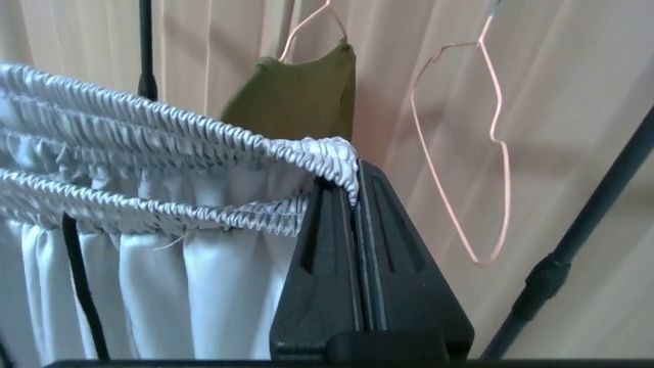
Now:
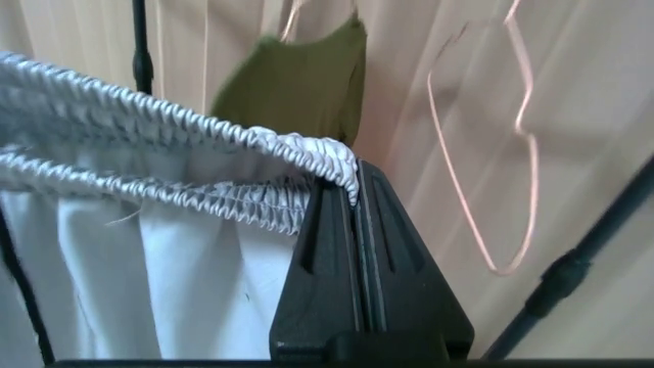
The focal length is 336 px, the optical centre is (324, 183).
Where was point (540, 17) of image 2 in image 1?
[512, 45]
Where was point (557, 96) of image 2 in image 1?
[533, 115]
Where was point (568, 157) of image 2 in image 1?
[548, 171]
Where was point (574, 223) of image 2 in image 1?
[558, 234]
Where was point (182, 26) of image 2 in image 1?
[185, 55]
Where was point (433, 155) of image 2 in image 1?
[423, 174]
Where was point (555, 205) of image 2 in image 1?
[539, 217]
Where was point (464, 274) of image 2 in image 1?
[457, 287]
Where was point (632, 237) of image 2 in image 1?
[612, 246]
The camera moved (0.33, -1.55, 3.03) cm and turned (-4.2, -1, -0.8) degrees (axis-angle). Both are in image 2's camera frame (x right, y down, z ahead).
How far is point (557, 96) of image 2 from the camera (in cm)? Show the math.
In image 1: (533, 115)
Lens distortion: small
Without the rotation = (533, 115) rotated by (4.2, 1, 0.8) degrees = (546, 91)
Disparity in x = 546 - 557 = -11 px
Pixels from centre = 546 - 324 = 222 px
Depth = (focal length * move right - pixels from centre * move ahead) / disparity = (336 * 0.33 - 222 * 3.03) / (-11) = (110.88 - 672.66) / (-11) = -561.78 / (-11) = 51.1 cm
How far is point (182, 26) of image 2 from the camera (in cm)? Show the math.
In image 1: (185, 55)
Lens distortion: small
Without the rotation = (185, 55) rotated by (4.2, 1, 0.8) degrees = (190, 25)
Disparity in x = 190 - 182 = 8 px, too small to triangulate
Depth ~ 67.2 cm
